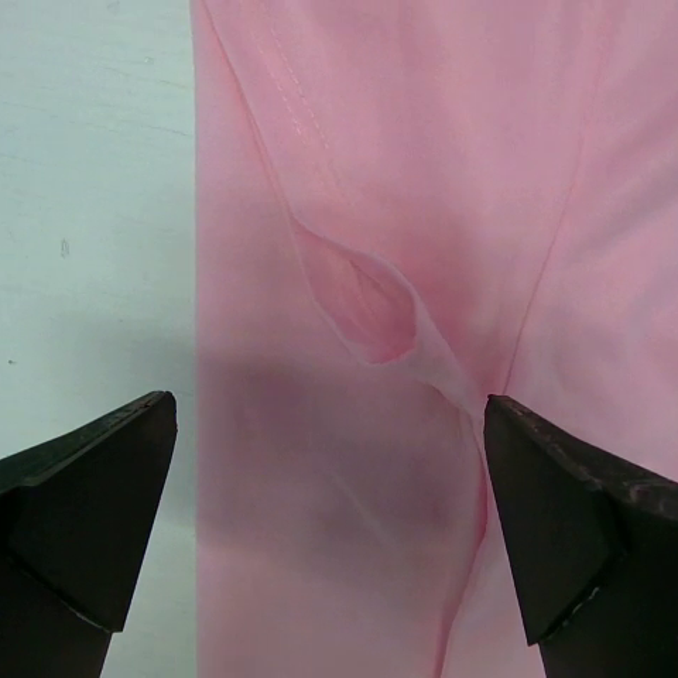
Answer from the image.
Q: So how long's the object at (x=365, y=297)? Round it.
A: 2 inches.
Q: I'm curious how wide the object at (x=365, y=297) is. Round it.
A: 1 inch.
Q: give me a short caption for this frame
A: Gripper over rumpled pink fabric
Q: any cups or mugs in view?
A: no, none
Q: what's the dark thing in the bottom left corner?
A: a black gripper finger
